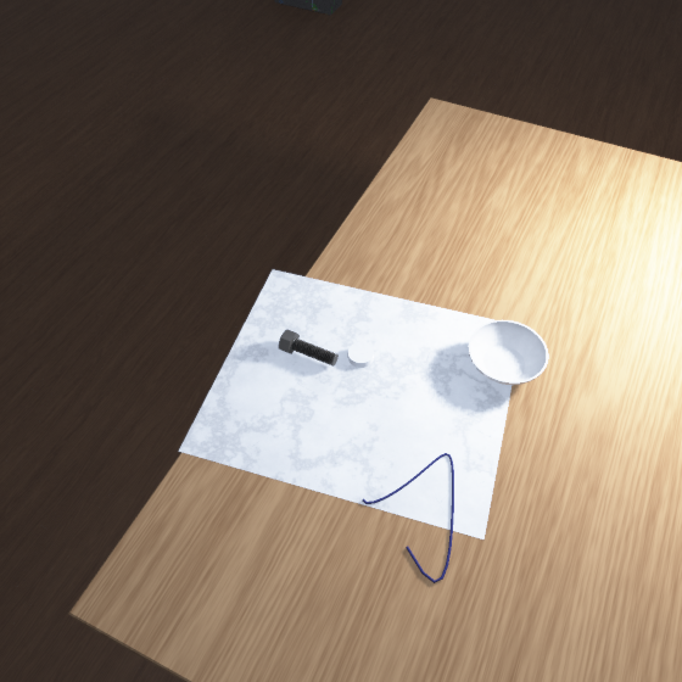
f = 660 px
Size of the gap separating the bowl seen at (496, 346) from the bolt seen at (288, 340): 186mm
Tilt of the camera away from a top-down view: 38°
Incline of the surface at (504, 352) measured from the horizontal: 1°
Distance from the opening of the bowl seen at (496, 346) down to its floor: 29mm
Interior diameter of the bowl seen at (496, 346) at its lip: 107mm
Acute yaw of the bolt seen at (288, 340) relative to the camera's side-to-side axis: 26°
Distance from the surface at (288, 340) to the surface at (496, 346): 308mm
